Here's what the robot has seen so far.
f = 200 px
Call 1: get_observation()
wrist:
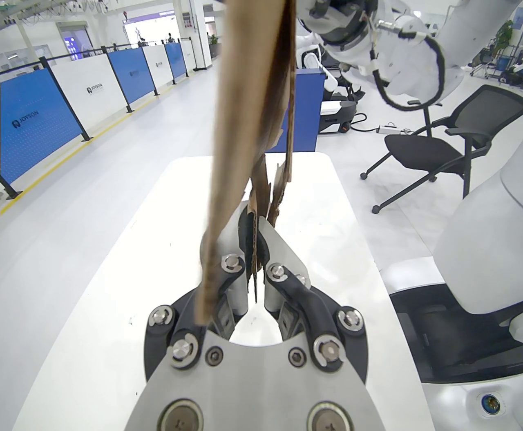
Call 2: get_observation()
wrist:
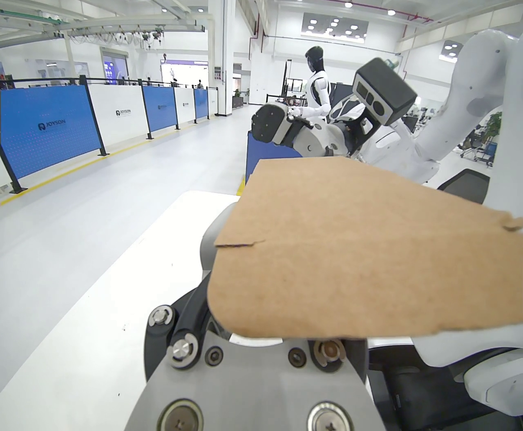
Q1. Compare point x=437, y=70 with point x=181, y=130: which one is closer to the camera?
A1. point x=181, y=130

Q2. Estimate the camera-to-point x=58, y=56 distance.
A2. 162.1 inches

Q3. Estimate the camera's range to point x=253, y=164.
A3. 63.8 inches

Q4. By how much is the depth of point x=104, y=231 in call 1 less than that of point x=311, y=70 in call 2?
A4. 25.2 inches

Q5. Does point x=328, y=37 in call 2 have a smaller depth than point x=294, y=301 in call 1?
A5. no

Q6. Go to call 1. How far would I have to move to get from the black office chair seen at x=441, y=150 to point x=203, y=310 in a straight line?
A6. 67.3 inches

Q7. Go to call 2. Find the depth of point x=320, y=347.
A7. 2.3 inches

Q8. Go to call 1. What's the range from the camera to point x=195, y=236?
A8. 18.6 inches

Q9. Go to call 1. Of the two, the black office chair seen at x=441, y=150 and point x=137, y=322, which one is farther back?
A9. the black office chair seen at x=441, y=150

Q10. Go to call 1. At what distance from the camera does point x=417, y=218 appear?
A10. 53.1 inches

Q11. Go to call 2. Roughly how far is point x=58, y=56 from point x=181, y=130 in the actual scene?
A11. 132.4 inches

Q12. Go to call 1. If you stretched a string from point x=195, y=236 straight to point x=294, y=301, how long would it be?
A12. 16.8 inches

